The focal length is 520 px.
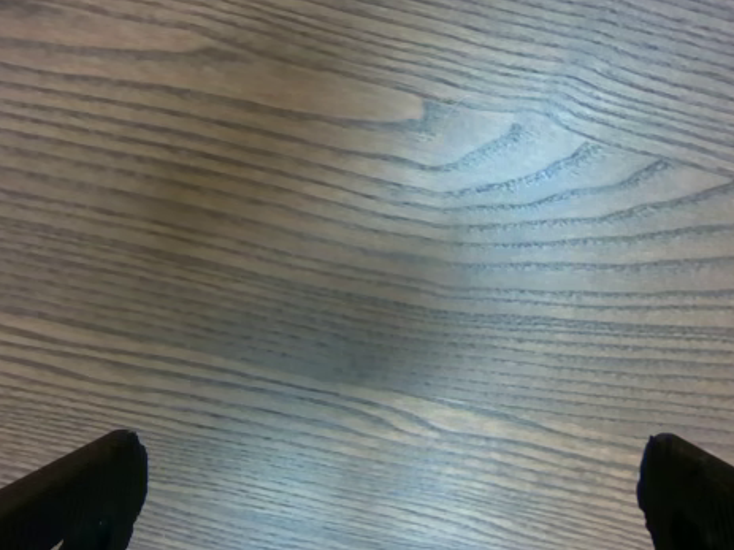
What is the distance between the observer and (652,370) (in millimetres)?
220

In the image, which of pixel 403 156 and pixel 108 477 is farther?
pixel 403 156

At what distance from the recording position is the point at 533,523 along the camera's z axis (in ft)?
0.775

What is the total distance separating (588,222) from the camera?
0.680ft

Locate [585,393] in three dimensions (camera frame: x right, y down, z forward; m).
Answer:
(0.097, 0.053, 0.222)

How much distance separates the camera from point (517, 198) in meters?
0.206

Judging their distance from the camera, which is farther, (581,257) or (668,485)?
(581,257)

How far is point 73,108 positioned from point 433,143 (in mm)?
139

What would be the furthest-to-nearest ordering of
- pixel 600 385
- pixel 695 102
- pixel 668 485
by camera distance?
pixel 600 385 → pixel 695 102 → pixel 668 485

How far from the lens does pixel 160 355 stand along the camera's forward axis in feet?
0.730

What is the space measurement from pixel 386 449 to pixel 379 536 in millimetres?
45

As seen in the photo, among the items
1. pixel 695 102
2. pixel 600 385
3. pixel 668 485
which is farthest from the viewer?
pixel 600 385

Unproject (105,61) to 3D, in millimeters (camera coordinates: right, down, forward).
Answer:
(-99, -81, 199)

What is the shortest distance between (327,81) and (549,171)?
0.309 feet

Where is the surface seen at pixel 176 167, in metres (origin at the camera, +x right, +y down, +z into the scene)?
(-0.075, -0.042, 0.207)

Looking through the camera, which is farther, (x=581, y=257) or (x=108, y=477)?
(x=581, y=257)

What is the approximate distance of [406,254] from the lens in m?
0.212

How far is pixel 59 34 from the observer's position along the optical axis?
19.8cm

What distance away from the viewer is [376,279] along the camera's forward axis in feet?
0.702

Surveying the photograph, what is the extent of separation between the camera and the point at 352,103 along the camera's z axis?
0.200 metres

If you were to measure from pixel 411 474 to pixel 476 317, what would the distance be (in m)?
0.079

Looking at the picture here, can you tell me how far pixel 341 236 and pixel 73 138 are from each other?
4.34 inches

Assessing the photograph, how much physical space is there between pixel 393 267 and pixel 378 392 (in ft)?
0.183
